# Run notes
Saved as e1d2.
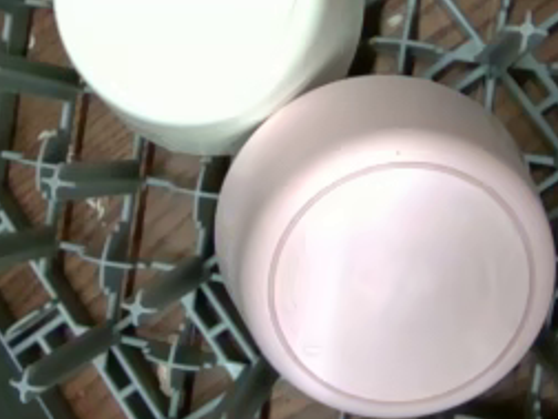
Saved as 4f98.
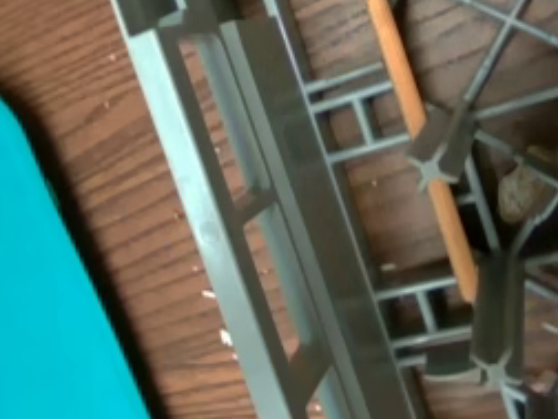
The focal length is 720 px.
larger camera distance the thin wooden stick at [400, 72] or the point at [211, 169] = thin wooden stick at [400, 72]
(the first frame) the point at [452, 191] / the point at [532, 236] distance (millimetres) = 29
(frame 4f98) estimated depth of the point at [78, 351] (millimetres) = 332
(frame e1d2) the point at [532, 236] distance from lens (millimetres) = 224
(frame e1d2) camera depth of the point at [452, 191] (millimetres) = 217
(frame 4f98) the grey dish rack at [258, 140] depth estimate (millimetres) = 218
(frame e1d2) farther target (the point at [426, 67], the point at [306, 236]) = point at [426, 67]
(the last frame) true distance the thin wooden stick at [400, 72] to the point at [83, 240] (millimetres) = 162
